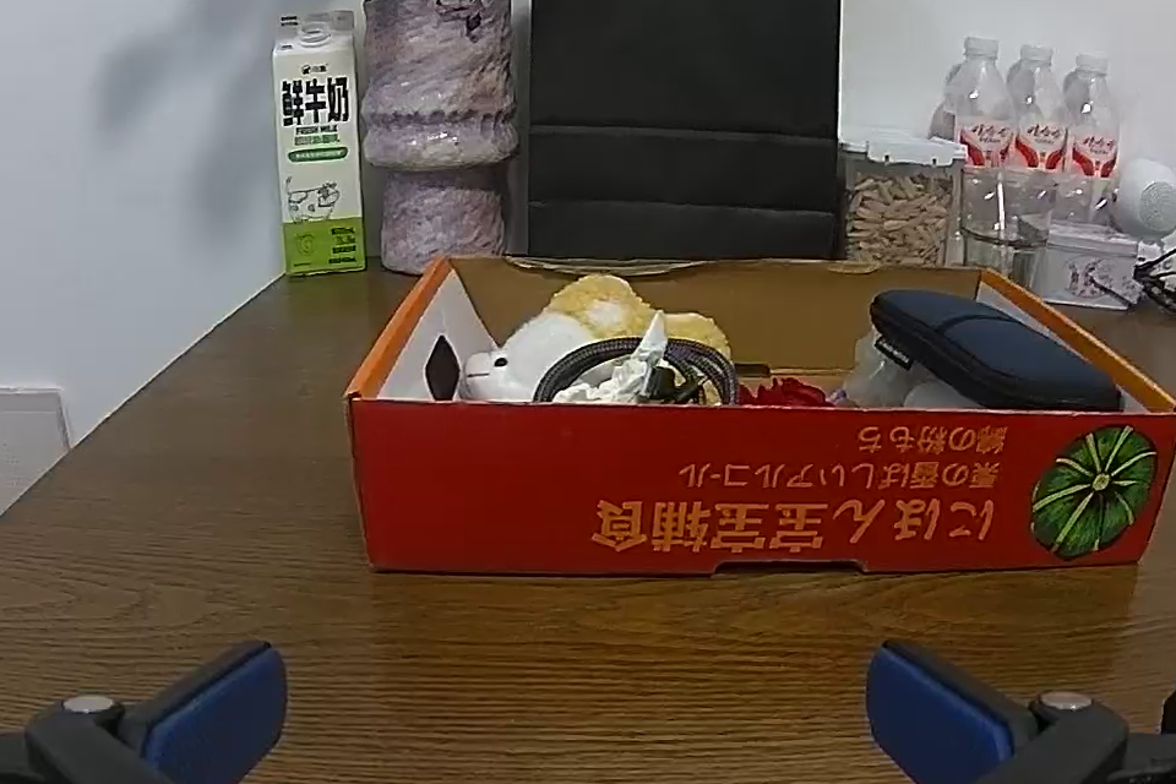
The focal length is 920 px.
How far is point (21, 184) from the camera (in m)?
0.86
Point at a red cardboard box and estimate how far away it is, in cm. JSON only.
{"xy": [486, 489], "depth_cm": 32.5}
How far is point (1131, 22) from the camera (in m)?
0.74
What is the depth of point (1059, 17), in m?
0.75
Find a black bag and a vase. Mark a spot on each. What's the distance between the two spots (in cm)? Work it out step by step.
Black bag: pixel (684, 18), depth ≈ 68.1 cm
Vase: pixel (439, 102), depth ≈ 70.3 cm
Difference across the image ≈ 20.7 cm
Depth difference = 70.3 - 68.1 = 2.2 cm
Straight-line distance = sqrt(difference across the image^2 + depth difference^2) = sqrt(20.7^2 + 2.2^2) = 20.8 cm
